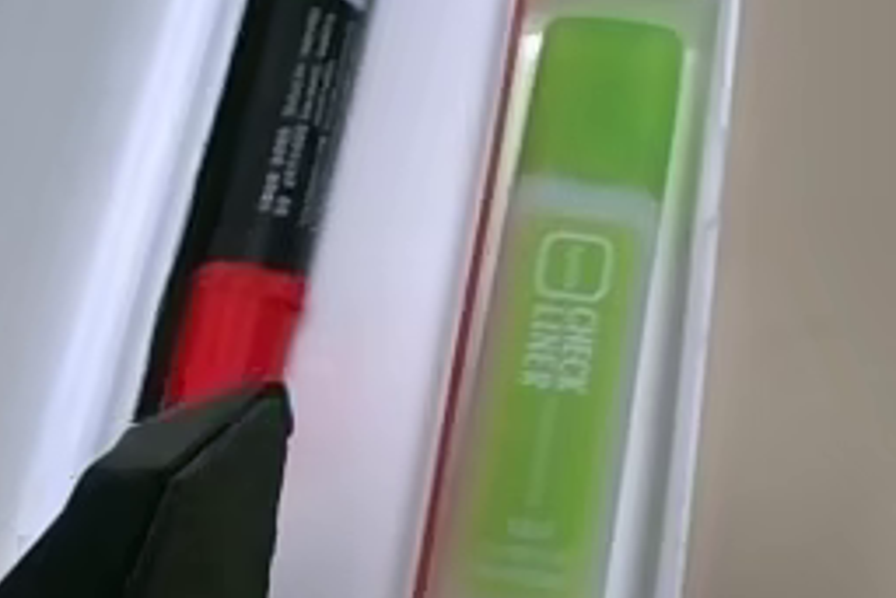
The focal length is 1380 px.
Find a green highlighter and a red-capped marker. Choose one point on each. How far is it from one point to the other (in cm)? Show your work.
Green highlighter: at (568, 351), depth ≈ 21.6 cm
Red-capped marker: at (292, 89), depth ≈ 23.3 cm
Gap in the image plane ≈ 6.4 cm
Depth gap = 23.3 - 21.6 = 1.7 cm
Total distance = √(gap in the image plane² + depth gap²) = √(6.4² + 1.7²) = 6.6 cm
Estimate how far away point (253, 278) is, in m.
0.219
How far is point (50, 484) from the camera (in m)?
0.203
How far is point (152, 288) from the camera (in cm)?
21.8
